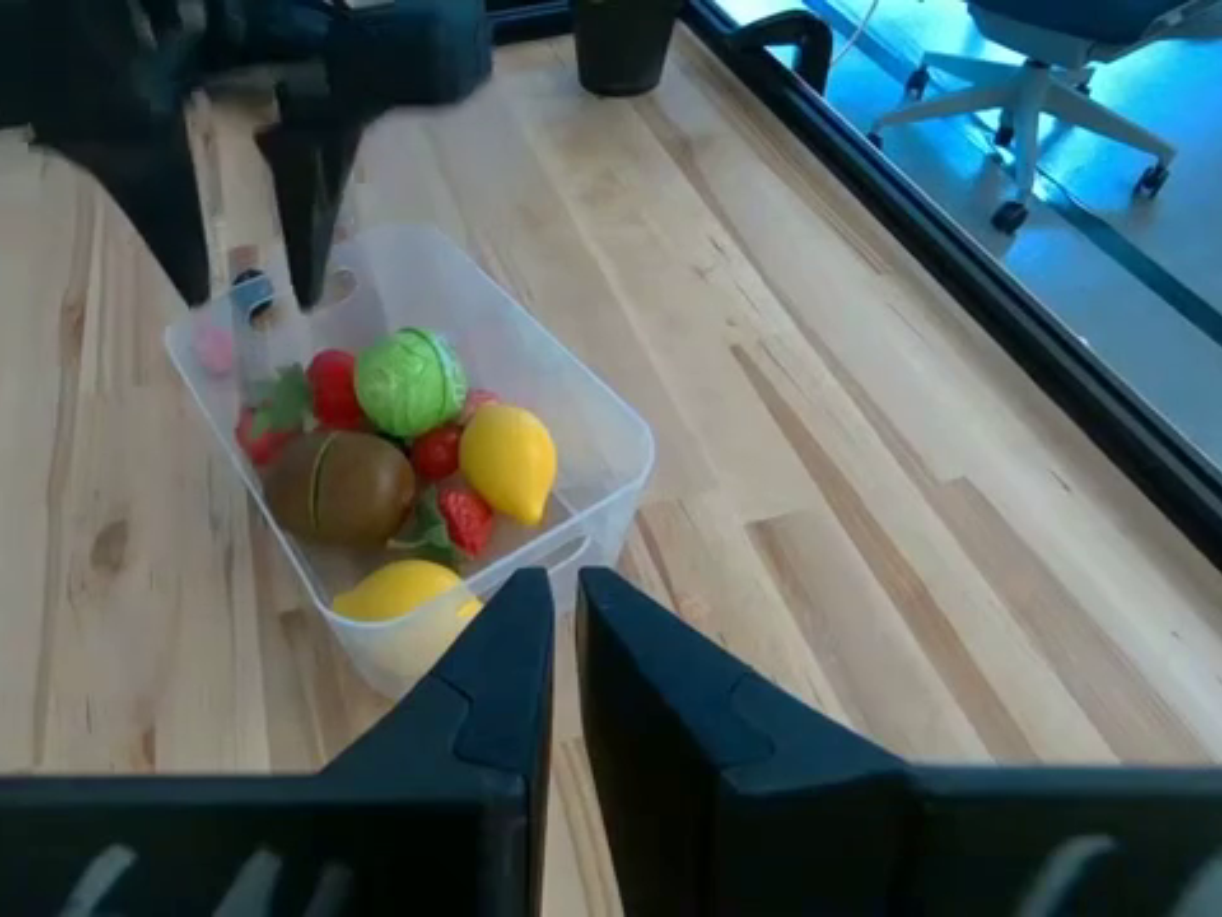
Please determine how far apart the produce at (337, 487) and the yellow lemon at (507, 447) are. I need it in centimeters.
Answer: 7.7 centimeters.
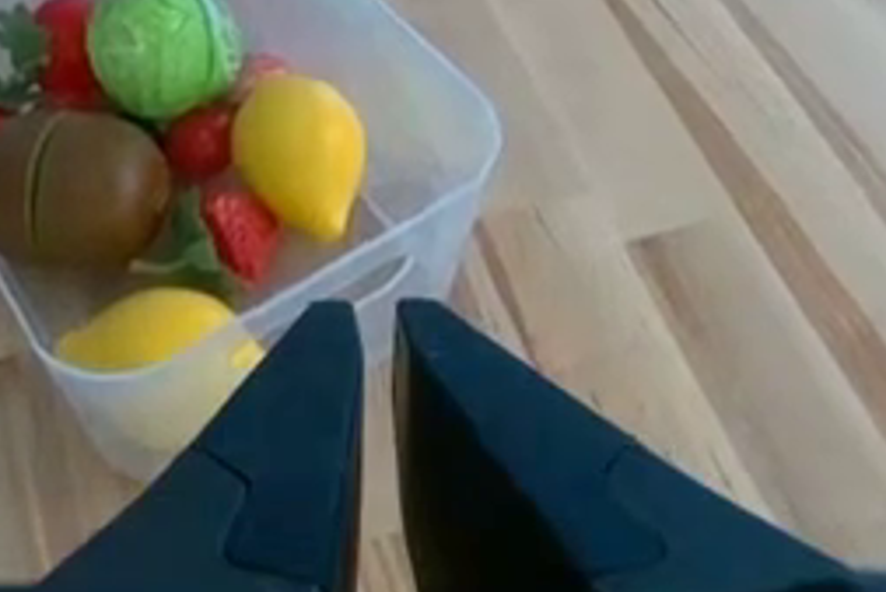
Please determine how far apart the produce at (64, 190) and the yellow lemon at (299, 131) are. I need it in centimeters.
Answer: 7.7 centimeters.
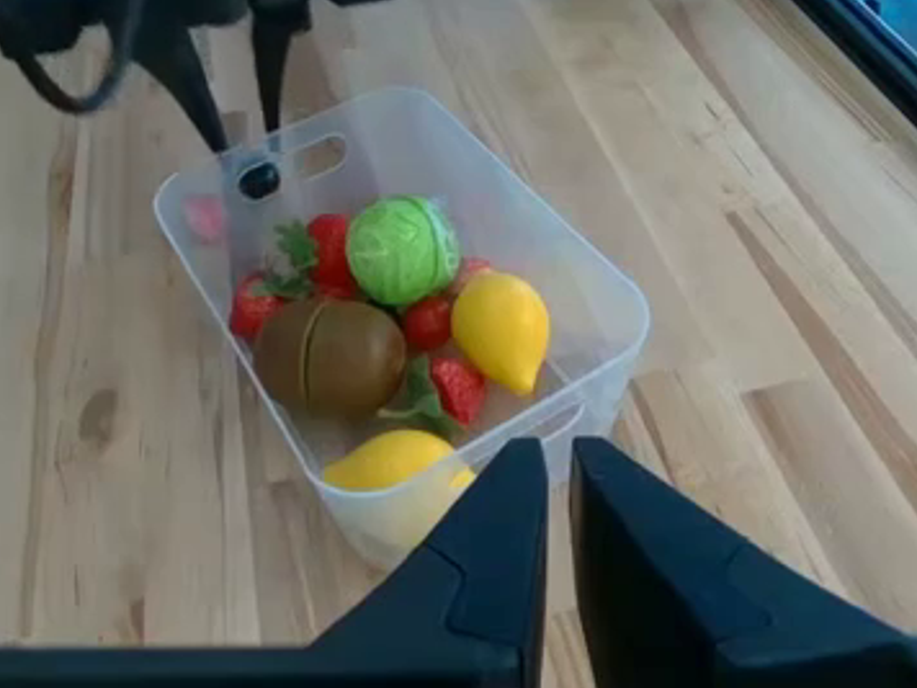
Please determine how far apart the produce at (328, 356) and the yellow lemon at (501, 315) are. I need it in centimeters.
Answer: 7.7 centimeters.
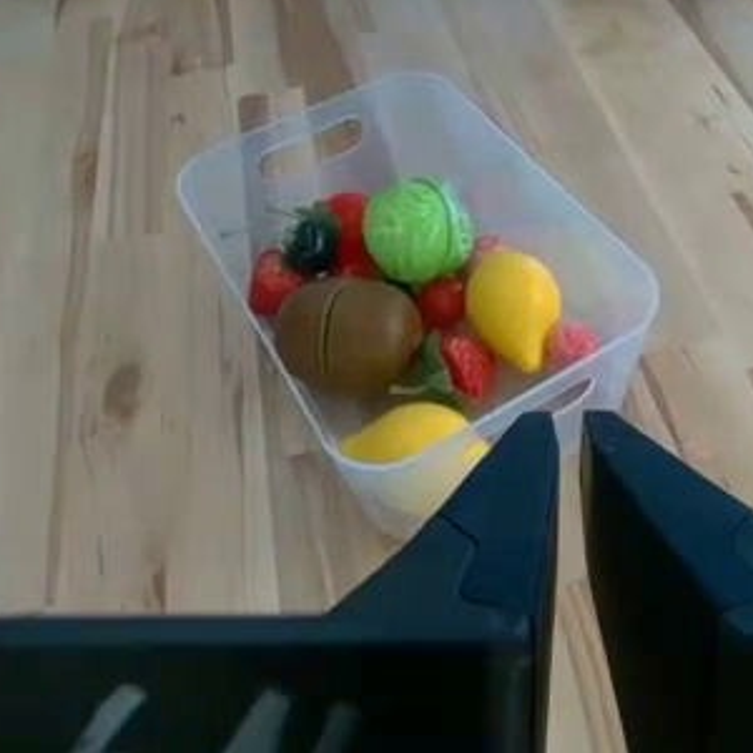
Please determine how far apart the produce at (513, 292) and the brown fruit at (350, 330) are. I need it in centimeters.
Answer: 7.5 centimeters.
